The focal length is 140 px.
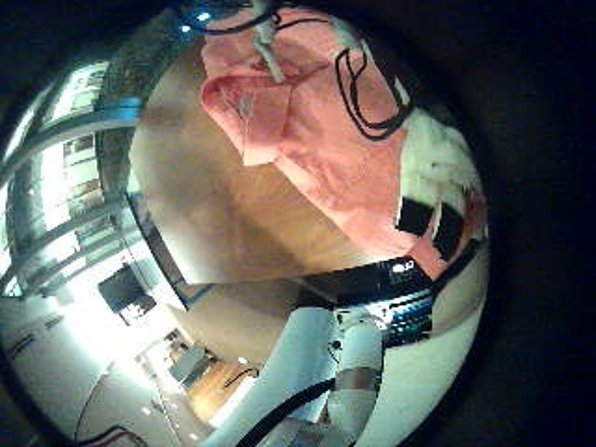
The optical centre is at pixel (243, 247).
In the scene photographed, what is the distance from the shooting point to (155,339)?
5139mm

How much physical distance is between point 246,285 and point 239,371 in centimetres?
425.8

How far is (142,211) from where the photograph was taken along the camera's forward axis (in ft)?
5.328

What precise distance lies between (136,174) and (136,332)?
6.803 meters

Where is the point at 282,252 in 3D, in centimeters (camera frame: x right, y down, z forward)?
(6.7, 0.8, 22.9)

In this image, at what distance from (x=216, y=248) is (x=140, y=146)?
44.5cm

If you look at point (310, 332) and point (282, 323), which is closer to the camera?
point (310, 332)

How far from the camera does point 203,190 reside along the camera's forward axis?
0.870ft

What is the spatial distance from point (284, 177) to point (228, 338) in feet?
11.161

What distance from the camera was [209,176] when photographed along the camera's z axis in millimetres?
241

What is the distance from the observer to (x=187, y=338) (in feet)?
18.994

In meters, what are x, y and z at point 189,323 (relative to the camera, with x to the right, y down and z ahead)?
(-1.792, 2.544, 4.175)

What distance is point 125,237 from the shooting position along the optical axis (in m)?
1.047

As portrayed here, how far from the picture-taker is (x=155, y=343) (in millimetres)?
5088

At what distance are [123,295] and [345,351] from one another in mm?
4976

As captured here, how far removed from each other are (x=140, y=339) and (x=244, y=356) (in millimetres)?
4900

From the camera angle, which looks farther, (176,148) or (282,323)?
(282,323)

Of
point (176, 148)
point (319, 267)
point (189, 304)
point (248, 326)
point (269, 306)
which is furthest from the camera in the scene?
point (248, 326)

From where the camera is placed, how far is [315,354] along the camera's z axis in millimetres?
659

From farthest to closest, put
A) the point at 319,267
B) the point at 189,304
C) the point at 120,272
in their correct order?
the point at 120,272
the point at 189,304
the point at 319,267

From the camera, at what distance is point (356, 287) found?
82.8 centimetres

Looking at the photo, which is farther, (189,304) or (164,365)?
(164,365)

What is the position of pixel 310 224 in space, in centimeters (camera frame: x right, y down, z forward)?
(9.6, -3.3, 18.4)
